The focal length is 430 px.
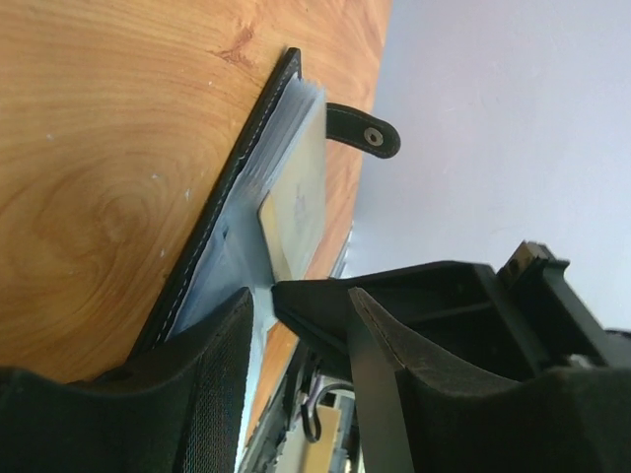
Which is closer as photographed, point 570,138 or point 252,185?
point 252,185

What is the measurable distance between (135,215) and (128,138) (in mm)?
16

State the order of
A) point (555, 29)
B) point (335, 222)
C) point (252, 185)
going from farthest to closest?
point (555, 29) → point (335, 222) → point (252, 185)

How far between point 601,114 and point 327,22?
561 mm

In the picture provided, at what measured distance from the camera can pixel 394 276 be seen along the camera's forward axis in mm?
172

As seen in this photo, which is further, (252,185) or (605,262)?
(605,262)

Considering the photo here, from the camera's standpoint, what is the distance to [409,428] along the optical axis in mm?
66

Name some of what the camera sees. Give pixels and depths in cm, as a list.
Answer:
- gold-yellow plastic card [297, 212]: 16.5 cm

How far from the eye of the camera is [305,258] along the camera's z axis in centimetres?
19.4

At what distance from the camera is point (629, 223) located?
0.65 meters

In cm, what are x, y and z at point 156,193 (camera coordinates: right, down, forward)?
(-3.5, -0.9, 9.1)

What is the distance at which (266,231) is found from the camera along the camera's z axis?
0.14 m

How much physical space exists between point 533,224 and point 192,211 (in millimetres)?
676

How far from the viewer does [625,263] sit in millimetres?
666

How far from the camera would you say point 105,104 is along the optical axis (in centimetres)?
6.9

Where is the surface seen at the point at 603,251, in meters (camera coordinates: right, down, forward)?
(0.443, 0.024, 0.667)

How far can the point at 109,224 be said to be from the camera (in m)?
0.08

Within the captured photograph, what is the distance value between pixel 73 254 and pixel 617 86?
72.8cm
